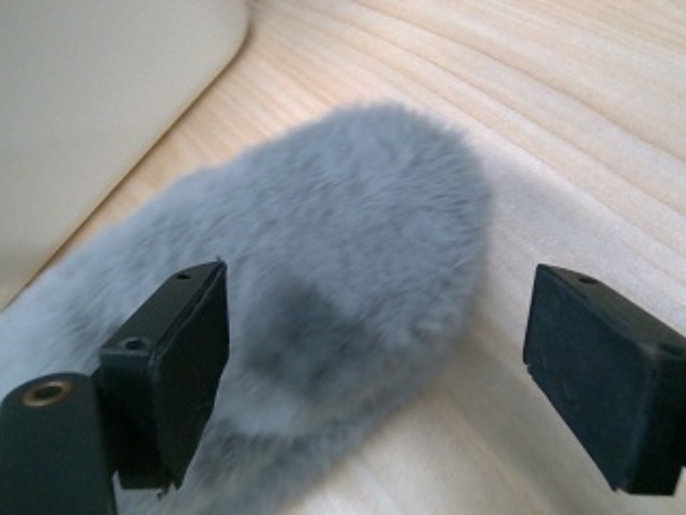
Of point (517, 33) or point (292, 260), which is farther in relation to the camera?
point (517, 33)

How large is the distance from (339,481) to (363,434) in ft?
0.054

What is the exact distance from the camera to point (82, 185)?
20.9 cm

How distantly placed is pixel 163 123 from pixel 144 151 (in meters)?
0.017

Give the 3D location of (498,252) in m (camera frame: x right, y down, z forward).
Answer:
(0.051, -0.002, 0.154)

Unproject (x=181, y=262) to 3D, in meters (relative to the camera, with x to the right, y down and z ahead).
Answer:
(-0.057, 0.002, 0.164)

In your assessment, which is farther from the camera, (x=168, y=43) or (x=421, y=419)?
(x=168, y=43)

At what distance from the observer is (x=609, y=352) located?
0.075 m

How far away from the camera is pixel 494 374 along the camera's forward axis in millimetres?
142

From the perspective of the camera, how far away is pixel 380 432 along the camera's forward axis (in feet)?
0.481

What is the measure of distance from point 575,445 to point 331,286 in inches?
3.23

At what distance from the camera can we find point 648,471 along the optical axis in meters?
0.070

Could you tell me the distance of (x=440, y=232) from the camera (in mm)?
150

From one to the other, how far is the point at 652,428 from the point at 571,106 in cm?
12.9

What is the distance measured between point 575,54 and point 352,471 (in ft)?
0.541

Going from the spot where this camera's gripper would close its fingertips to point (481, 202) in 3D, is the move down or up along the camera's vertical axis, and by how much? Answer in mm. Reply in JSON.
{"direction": "up", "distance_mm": 25}

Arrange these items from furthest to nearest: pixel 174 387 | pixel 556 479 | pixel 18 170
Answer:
pixel 18 170 > pixel 556 479 > pixel 174 387

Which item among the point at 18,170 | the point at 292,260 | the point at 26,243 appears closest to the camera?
the point at 292,260

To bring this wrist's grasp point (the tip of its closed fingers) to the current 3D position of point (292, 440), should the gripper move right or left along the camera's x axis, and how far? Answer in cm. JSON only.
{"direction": "left", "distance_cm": 2.1}

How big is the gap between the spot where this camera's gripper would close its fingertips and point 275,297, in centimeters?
4.7

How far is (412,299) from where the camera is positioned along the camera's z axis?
5.51 inches

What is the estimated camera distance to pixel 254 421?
0.134 meters

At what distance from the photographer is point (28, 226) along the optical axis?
20.2 centimetres

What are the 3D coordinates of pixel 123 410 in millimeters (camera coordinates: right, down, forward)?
(-32, 22, 66)

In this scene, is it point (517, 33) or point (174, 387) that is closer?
point (174, 387)

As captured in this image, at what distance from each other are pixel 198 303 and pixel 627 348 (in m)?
0.070

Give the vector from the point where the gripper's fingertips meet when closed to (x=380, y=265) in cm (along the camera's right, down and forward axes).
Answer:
(0.6, -0.4, 3.6)
